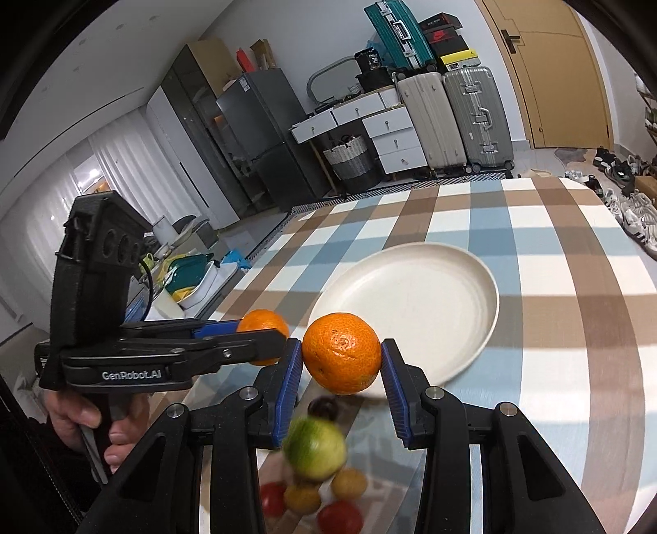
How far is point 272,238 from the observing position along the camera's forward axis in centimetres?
199.5

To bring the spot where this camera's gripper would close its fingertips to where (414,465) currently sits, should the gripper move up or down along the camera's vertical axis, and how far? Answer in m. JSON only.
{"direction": "down", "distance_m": 0.095}

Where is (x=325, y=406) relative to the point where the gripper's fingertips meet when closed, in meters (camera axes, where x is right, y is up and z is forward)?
(-0.014, -0.066, 0.065)

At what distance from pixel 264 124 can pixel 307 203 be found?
33.74 inches

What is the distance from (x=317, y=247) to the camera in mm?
470

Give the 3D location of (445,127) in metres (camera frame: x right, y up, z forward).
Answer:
(0.691, 1.035, 1.326)

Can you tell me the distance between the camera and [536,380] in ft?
0.47

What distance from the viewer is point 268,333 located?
0.505 ft

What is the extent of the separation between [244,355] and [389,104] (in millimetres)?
1835

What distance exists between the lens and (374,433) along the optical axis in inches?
6.96

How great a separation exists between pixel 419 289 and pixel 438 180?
5.233 feet

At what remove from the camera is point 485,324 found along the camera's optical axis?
7.64 inches

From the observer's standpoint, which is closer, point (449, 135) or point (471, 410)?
point (471, 410)

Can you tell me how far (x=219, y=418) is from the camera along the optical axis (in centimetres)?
6.1

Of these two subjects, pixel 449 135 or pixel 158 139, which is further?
pixel 158 139

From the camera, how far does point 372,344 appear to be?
110mm

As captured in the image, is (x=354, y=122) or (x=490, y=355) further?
(x=354, y=122)

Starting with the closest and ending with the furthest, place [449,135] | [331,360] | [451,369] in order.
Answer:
[331,360], [451,369], [449,135]

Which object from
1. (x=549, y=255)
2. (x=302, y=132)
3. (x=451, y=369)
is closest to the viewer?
(x=451, y=369)

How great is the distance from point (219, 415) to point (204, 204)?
3626 mm

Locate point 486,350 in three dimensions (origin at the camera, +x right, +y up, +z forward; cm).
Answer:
(12.6, -5.7, 18.7)

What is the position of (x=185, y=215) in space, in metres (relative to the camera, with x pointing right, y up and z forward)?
(-2.150, 0.963, 2.932)

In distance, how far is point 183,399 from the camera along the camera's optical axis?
0.969ft

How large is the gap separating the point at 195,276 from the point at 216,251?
102.2 centimetres

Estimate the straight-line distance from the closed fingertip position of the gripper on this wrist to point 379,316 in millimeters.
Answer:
146

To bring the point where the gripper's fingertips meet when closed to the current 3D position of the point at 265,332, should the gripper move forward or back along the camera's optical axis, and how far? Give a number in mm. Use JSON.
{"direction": "forward", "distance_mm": 24}

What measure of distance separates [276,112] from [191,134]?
52.24 inches
